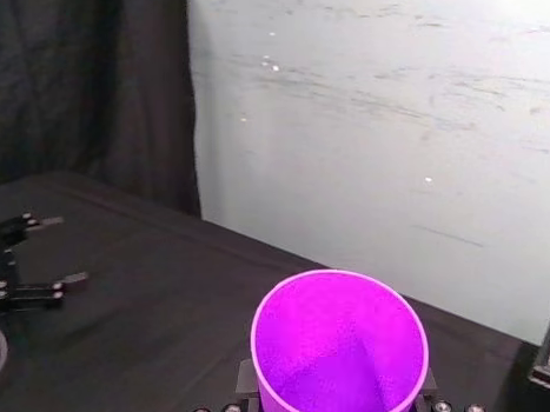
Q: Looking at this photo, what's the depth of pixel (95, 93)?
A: About 34.7 inches from the camera.
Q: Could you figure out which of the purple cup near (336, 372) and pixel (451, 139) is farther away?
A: Pixel (451, 139) lies farther out.
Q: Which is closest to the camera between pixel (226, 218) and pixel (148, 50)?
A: It's pixel (148, 50).
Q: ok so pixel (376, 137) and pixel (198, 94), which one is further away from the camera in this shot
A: pixel (198, 94)
